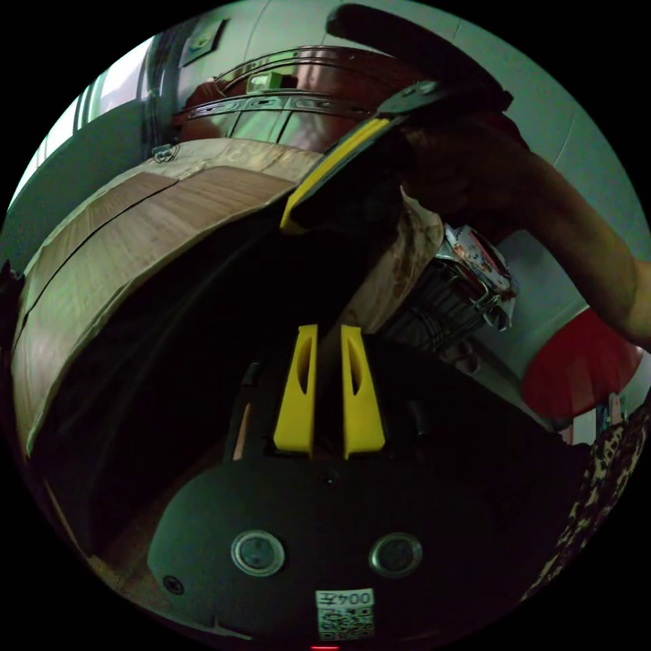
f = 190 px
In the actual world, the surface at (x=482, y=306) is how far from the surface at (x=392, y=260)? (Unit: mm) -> 398 millimetres
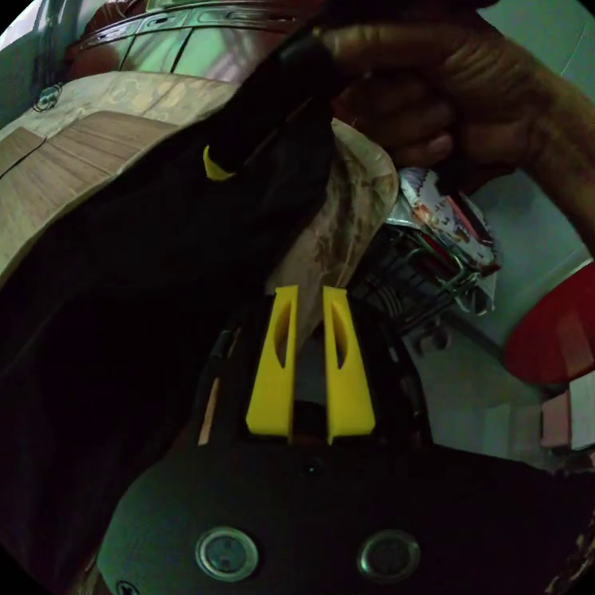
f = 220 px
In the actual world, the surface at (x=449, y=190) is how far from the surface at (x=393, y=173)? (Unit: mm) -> 181 millimetres
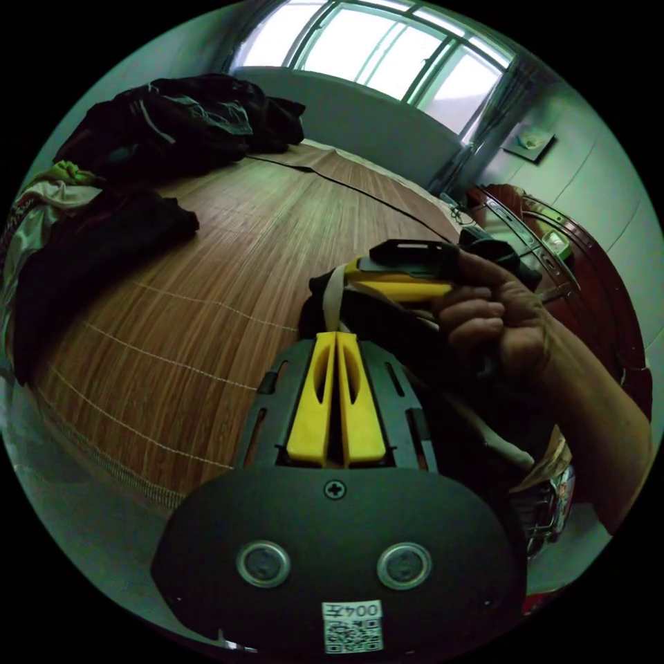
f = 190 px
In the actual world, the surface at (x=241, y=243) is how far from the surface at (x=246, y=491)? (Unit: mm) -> 349 millimetres
